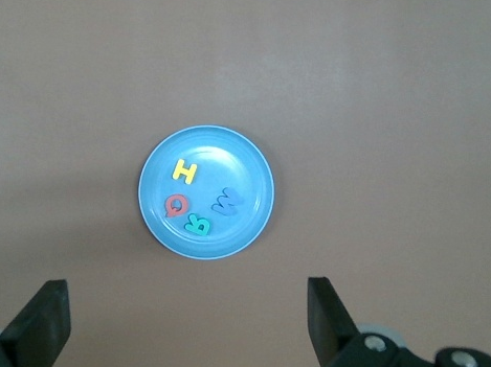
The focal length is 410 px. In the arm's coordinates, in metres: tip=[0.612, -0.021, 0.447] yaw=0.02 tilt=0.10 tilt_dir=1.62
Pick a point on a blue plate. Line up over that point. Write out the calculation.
Blue plate: at (205, 181)
Where the gripper would land: (207, 172)
Error right in the image ≈ -0.002 m
Error up in the image ≈ -0.014 m
Image right, in the arm's axes = (cos(yaw), sin(yaw)) = (cos(0.02), sin(0.02)) = (1.000, 0.020)
Image up, in the arm's axes = (-sin(yaw), cos(yaw)) = (-0.020, 1.000)
Move = error right * image right + error up * image up = -0.002 * (1.000, 0.020) + (-0.014) * (-0.020, 1.000) = (-0.002, -0.014) m
Goal = tip + move = (0.612, -0.021) + (-0.002, -0.014) = (0.610, -0.035) m
Distance to move = sqrt((-0.002)^2 + (-0.014)^2) = 0.014 m
Lined up before the move (within 0.02 m)? 0.014 < 0.02, so yes
